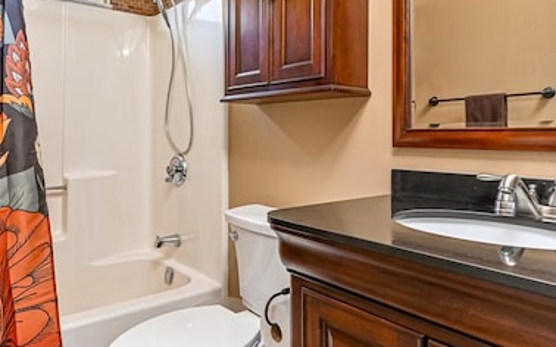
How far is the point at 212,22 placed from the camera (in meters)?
1.94

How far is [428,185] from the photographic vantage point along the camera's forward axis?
4.11 feet

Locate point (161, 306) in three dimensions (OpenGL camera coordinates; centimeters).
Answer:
(-51, -57, -178)

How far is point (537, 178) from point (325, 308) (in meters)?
0.62

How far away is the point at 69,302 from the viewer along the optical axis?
214 cm

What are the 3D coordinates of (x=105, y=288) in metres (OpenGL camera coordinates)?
(-0.98, -0.65, -2.26)

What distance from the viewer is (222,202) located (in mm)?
1987

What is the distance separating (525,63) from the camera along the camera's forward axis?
3.70ft

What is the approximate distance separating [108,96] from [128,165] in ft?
1.41

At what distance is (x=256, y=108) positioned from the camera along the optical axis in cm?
182

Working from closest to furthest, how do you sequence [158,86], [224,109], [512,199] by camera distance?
[512,199] → [224,109] → [158,86]

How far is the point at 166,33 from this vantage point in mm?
2328

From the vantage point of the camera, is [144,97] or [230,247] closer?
[230,247]

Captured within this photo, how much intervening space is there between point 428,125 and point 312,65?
38cm

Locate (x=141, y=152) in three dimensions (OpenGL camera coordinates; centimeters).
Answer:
(-86, 13, -251)

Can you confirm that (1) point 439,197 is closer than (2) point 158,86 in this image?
Yes

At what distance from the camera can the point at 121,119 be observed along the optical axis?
2.41m

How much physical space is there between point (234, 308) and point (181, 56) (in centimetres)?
131

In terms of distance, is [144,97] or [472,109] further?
[144,97]

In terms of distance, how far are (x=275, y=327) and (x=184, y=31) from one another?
1.59m

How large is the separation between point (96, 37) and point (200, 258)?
1.37 m

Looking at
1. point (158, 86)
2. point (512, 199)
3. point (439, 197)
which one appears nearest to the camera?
point (512, 199)

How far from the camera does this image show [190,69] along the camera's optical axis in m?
2.13
